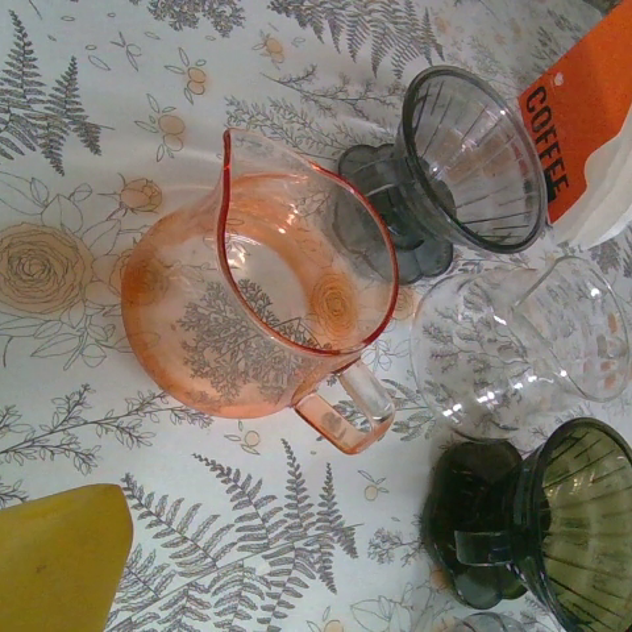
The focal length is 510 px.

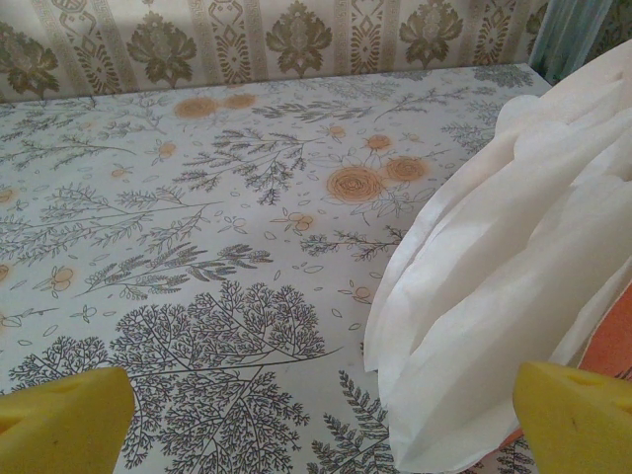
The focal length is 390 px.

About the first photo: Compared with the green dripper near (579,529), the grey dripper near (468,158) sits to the left in the photo.
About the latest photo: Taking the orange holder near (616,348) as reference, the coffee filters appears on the left side in the photo.
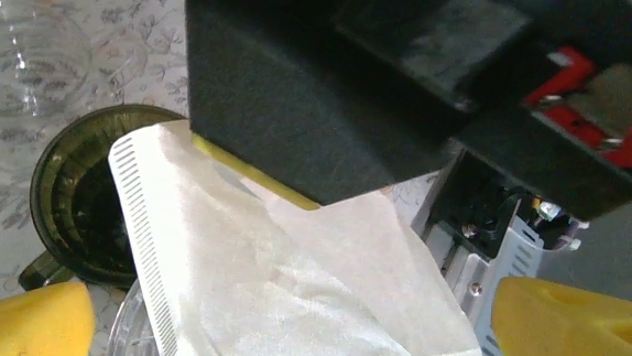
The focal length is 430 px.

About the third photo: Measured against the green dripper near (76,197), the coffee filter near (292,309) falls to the right in the image.
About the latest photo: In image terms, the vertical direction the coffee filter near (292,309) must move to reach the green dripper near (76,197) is up.
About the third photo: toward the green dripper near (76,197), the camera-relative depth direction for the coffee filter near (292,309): farther
